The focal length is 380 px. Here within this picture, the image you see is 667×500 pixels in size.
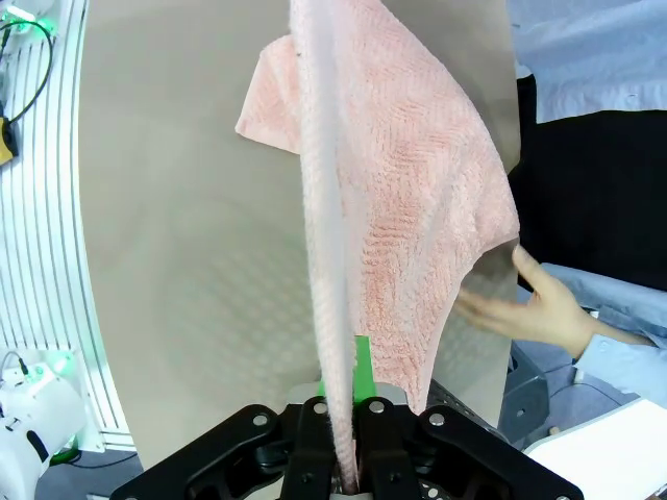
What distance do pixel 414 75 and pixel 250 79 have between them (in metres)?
0.191

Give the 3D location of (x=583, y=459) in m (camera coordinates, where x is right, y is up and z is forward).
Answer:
(0.565, -0.465, 0.640)

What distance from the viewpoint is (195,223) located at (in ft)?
1.415

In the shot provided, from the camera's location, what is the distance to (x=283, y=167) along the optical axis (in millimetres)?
434

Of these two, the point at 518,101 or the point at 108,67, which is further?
the point at 518,101

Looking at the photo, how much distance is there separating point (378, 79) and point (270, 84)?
0.130 m

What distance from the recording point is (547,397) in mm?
1154

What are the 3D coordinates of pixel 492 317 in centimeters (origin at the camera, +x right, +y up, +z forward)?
(17.6, -6.9, 39.7)

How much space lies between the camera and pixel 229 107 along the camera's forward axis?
41.2 cm

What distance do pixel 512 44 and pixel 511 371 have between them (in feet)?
3.774

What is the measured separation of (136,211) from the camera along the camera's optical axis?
418 millimetres

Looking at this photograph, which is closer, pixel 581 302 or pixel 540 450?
pixel 581 302

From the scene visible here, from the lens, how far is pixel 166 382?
46.1 centimetres

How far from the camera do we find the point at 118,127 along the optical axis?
396 millimetres

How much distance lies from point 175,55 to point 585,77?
19.85 inches

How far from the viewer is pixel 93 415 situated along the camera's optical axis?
0.598 m
